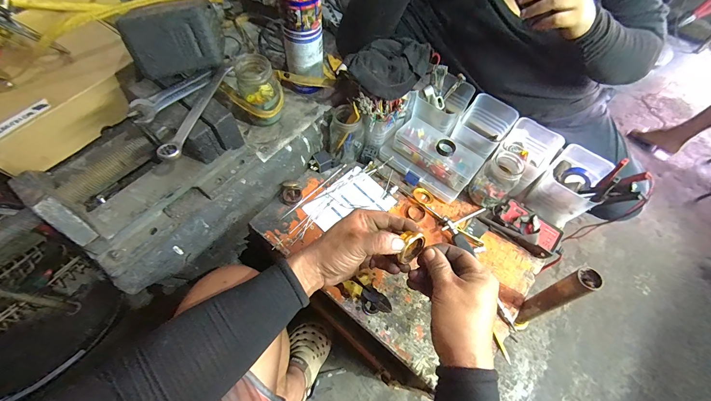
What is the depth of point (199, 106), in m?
0.420
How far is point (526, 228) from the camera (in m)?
0.520
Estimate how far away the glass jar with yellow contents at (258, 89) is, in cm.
50.5
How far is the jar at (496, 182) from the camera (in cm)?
54.0
